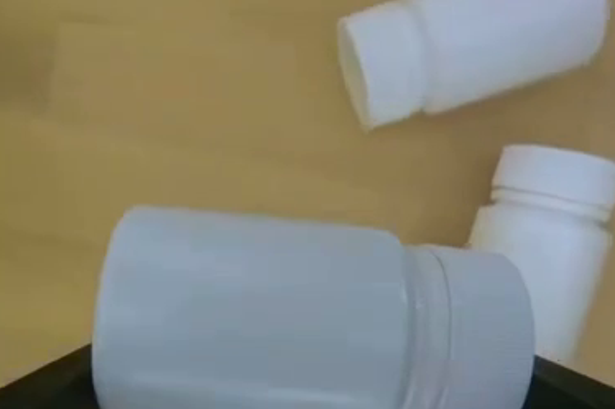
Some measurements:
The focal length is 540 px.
Starting a slow downward pan at the top of the picture, which would a viewer see before the other: the cap located at 382,50 or the bottle located at 291,329?
=> the cap
Would the camera flash's light be stronger by the time it reached the cap located at 382,50 than at the bottle located at 291,329?
=> no
